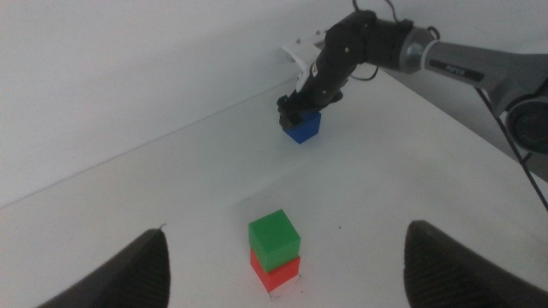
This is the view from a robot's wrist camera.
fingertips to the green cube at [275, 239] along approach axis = 315 mm
